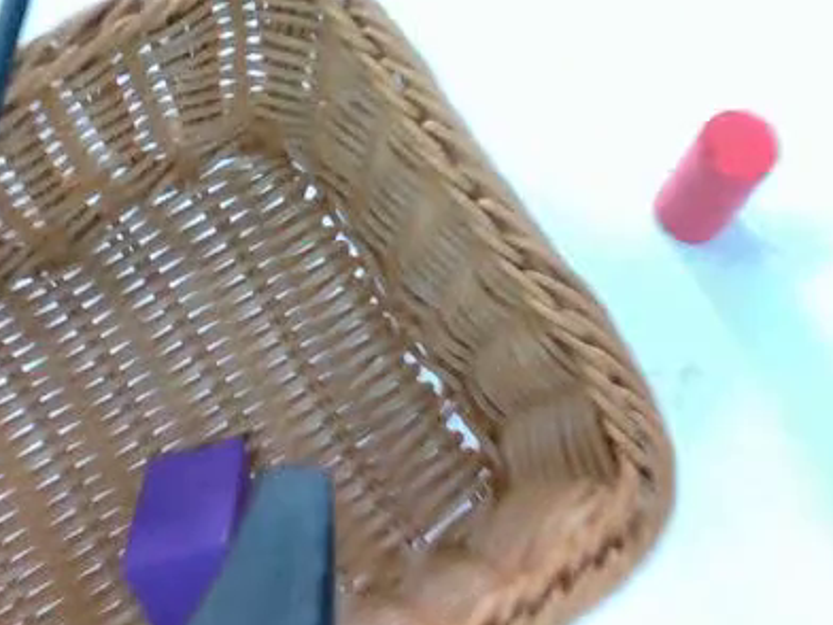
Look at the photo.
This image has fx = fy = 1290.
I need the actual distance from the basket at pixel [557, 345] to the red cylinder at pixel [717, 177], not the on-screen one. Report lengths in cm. It's about 14.0 cm.
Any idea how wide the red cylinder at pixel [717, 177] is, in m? roughly 0.027 m
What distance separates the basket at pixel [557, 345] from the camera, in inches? It's about 14.2 in away.
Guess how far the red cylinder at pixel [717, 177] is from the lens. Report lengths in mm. It's 467 mm away.
